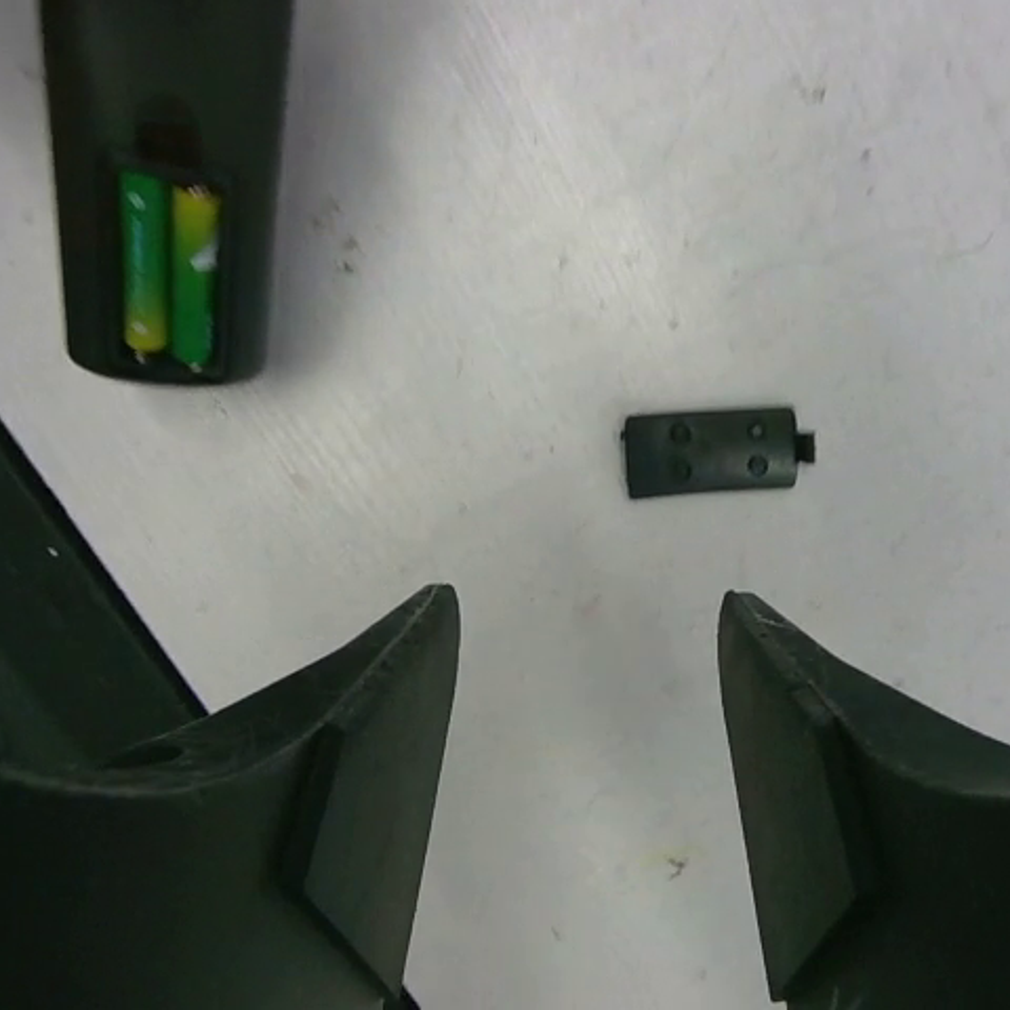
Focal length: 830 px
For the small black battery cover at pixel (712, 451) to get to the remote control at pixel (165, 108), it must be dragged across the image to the left.
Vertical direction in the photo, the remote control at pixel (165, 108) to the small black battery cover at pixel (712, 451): down.
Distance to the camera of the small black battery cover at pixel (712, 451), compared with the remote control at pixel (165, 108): farther.
